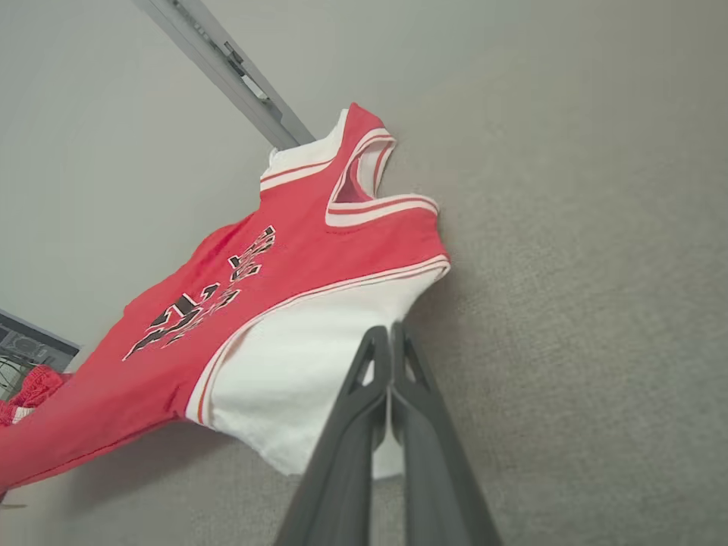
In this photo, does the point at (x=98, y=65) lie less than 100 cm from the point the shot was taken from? yes
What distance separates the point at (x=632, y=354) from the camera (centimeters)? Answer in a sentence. The camera sees the point at (x=632, y=354) at a depth of 13.1 cm.
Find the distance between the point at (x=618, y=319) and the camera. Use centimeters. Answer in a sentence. The camera depth at the point at (x=618, y=319) is 14.2 cm.
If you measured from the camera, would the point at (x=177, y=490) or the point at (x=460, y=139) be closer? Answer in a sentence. Comparing how far the point at (x=177, y=490) and the point at (x=460, y=139) are from the camera, the nearer is the point at (x=177, y=490).
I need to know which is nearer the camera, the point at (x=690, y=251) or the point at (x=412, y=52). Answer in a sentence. From the camera's viewpoint, the closer of the point at (x=690, y=251) and the point at (x=412, y=52) is the point at (x=690, y=251).
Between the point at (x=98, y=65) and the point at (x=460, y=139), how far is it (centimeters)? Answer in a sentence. The Euclidean distance from the point at (x=460, y=139) to the point at (x=98, y=65) measures 66.6 cm.
